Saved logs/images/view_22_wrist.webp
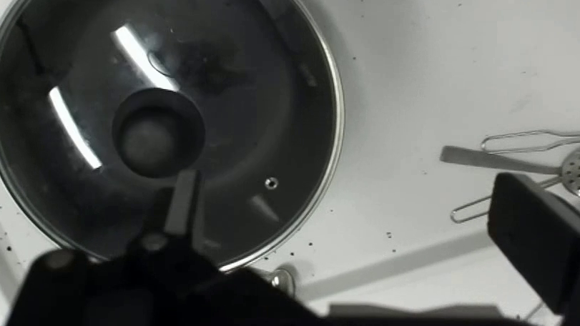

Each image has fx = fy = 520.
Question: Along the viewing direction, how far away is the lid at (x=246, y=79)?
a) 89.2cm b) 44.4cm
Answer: b) 44.4cm

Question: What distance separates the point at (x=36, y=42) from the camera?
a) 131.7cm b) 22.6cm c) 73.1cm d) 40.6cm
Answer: d) 40.6cm

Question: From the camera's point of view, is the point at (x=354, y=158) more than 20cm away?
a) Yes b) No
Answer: a) Yes

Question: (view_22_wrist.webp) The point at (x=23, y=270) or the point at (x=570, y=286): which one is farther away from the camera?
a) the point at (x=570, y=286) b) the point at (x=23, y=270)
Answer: b) the point at (x=23, y=270)

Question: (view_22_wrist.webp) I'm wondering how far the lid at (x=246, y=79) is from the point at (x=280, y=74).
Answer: 3.0cm.

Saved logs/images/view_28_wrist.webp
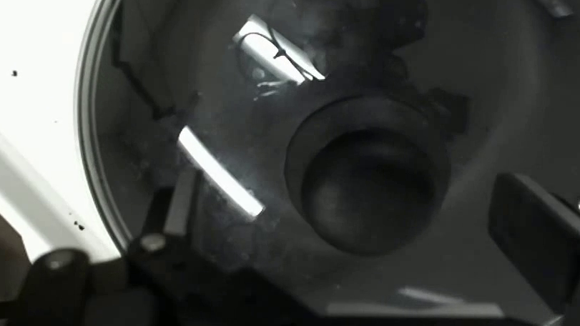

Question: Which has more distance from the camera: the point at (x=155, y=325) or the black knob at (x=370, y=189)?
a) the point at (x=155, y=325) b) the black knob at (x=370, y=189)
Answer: b) the black knob at (x=370, y=189)

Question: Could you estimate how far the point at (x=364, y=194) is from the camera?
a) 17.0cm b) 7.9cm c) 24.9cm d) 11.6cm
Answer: a) 17.0cm

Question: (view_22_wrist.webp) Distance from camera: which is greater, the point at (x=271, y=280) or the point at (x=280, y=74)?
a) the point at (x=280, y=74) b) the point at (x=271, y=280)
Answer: b) the point at (x=271, y=280)

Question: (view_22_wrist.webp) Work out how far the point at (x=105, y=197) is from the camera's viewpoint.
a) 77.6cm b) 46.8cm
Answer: b) 46.8cm

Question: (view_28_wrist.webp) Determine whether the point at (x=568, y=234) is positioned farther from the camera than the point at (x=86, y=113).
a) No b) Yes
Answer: a) No

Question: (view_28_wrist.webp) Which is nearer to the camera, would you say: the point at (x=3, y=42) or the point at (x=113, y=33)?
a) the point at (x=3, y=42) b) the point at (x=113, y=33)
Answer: b) the point at (x=113, y=33)

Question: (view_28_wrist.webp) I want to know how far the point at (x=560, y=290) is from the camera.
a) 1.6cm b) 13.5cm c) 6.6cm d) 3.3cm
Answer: b) 13.5cm

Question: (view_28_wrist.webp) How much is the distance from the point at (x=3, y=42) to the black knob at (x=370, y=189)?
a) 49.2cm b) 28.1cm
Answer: b) 28.1cm

